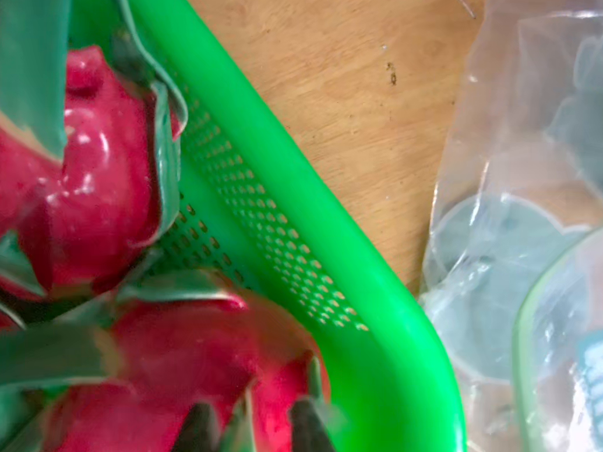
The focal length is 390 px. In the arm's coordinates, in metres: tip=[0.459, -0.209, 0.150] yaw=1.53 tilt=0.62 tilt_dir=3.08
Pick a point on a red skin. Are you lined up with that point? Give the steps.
Red skin: at (80, 209)
Going straight down, the gripper lands at: (242, 380)
Offset right in the image: about -0.058 m
Offset up in the image: about 0.054 m
Image right, in the arm's axes = (cos(yaw), sin(yaw)) = (cos(1.53), sin(1.53)) = (0.041, 0.999)
Image up, in the arm's axes = (-sin(yaw), cos(yaw)) = (-0.999, 0.041)
Move = offset right * image right + offset up * image up = -0.058 * (0.041, 0.999) + 0.054 * (-0.999, 0.041) = (-0.056, -0.056) m
Goal = tip + move = (0.459, -0.209) + (-0.056, -0.056) = (0.403, -0.265) m
Length of the move = sqrt((-0.056)^2 + (-0.056)^2) = 0.079 m
Lined up (within 0.02 m)? 0.079 >= 0.02, so no
